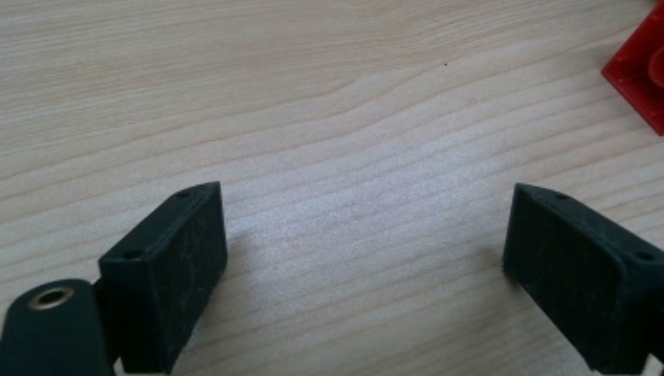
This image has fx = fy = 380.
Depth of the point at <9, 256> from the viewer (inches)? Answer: 4.0
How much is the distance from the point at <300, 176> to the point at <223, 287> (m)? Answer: 0.039
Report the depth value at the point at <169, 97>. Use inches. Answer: 5.1
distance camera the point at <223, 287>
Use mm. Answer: 100
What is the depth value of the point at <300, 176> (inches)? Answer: 4.6
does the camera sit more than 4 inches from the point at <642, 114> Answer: yep
